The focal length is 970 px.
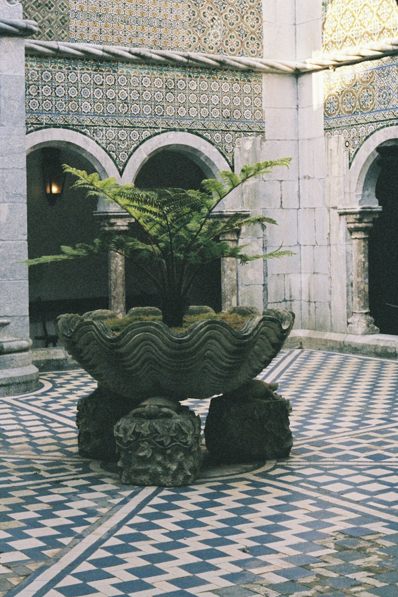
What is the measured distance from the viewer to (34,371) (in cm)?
928

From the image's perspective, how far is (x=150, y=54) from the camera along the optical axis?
10666 millimetres

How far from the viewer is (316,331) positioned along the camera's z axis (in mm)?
11982

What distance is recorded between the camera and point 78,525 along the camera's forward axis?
4963mm

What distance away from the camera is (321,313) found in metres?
11.8

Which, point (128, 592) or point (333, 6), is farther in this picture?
point (333, 6)

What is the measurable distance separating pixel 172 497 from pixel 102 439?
3.21 feet

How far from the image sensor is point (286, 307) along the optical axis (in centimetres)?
1197

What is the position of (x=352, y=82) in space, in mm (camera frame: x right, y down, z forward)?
(1772, -2498, 11186)

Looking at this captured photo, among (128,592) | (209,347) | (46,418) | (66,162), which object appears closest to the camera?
(128,592)

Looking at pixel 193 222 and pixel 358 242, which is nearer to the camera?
pixel 193 222

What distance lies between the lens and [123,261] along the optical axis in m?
10.5

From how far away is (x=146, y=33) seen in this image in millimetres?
10771

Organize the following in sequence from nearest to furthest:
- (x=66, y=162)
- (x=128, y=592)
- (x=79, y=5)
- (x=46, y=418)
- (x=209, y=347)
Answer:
(x=128, y=592) → (x=209, y=347) → (x=46, y=418) → (x=79, y=5) → (x=66, y=162)

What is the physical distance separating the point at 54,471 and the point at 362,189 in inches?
246

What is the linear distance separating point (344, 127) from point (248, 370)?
5.98 metres

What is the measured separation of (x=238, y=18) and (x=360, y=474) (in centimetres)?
693

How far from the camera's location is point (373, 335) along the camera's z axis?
37.3ft

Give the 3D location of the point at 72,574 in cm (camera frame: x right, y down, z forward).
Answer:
(-54, 118, 417)

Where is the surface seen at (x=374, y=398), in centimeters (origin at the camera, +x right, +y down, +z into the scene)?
(157, 89, 871)

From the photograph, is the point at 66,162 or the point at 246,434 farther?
the point at 66,162

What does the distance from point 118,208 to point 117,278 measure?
80 cm

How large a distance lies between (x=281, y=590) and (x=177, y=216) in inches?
115
